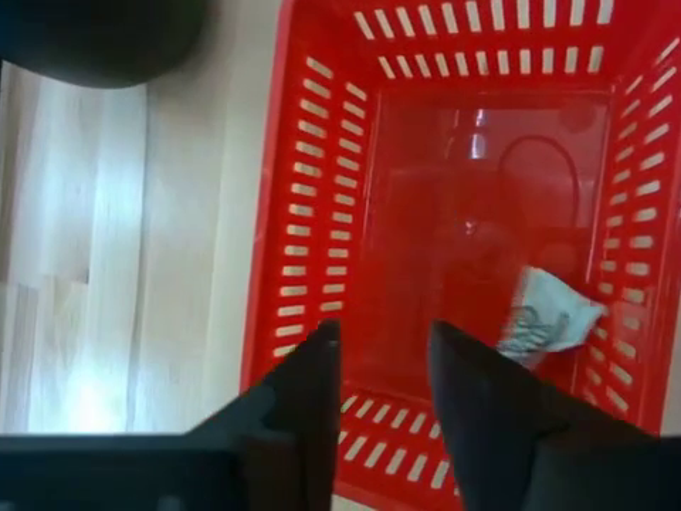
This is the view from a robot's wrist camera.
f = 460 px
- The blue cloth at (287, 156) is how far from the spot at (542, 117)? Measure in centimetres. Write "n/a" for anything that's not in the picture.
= n/a
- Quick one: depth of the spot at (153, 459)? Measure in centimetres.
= 3.5
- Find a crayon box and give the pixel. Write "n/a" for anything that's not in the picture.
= n/a
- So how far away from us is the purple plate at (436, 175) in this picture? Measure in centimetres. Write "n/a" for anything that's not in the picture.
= n/a
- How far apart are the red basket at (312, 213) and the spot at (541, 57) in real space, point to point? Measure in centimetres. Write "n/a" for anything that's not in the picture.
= 9.0
